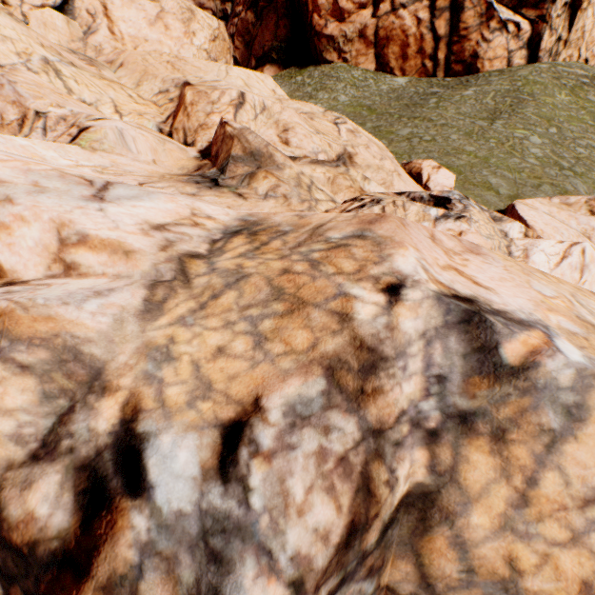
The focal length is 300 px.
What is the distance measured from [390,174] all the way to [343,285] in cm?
1476

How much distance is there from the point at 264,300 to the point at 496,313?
2.33m

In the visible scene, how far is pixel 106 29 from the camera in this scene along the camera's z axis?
2473 centimetres

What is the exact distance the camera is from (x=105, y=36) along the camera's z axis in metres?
24.8

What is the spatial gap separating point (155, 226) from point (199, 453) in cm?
297

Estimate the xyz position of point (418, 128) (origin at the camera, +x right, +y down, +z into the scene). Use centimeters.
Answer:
(915, -1278, 2312)

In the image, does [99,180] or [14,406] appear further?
[99,180]

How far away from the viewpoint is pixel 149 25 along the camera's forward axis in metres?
25.3

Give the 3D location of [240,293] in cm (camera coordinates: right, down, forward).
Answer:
(-61, -4, 326)

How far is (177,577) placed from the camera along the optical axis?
6.20 ft

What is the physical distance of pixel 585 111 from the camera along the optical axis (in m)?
24.8

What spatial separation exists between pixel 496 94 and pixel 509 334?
33.2 metres

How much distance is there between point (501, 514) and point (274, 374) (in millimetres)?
2387

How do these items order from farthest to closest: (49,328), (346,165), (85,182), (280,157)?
(346,165) → (280,157) → (85,182) → (49,328)

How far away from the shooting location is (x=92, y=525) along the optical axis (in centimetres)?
208

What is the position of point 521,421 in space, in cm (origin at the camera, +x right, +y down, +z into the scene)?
(204, 113, 279)

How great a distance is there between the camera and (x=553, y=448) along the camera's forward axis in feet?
9.03

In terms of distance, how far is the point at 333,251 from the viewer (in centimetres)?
351

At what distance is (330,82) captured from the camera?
3141cm

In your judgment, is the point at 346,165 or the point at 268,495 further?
the point at 346,165

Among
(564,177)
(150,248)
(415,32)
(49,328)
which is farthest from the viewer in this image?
(415,32)

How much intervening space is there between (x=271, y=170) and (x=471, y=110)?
76.8ft

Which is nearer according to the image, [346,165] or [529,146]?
[346,165]
